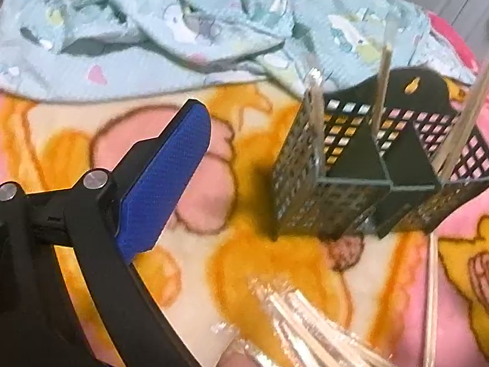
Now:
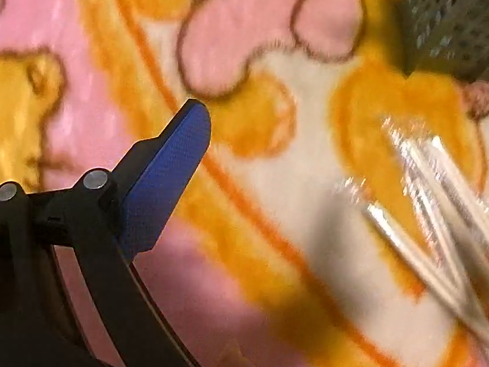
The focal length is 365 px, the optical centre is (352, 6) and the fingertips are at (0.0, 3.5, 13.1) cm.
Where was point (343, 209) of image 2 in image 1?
[222, 344]
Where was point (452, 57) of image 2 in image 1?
[309, 226]
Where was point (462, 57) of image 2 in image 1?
[319, 224]
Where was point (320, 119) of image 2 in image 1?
[200, 279]
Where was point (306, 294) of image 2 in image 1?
out of view
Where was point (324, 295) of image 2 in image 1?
out of view
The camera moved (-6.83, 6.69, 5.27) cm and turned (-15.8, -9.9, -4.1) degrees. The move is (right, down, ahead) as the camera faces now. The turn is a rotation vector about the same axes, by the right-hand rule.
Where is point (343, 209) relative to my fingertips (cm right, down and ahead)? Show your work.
Match in image 1: (222, 344)
Lens distortion: too large to triangulate
Depth ≈ 18.1 cm
Right of the camera ≈ -0.5 cm
Down from the camera ≈ 11.4 cm
From the fingertips = (right, down, depth) - fingertips = (-0.5, 11.4, 18.1) - (0.0, 3.5, 13.1) = (-0.5, 7.9, 5.0) cm
Between the fingers? no
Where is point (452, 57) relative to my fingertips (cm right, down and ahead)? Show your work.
Match in image 1: (309, 226)
Lens distortion: too large to triangulate
Depth ≈ 25.6 cm
Right of the camera ≈ 7.2 cm
Down from the camera ≈ 3.7 cm
From the fingertips = (right, down, depth) - fingertips = (7.2, 3.7, 25.6) - (0.0, 3.5, 13.1) = (7.2, 0.2, 12.5) cm
Between the fingers? no
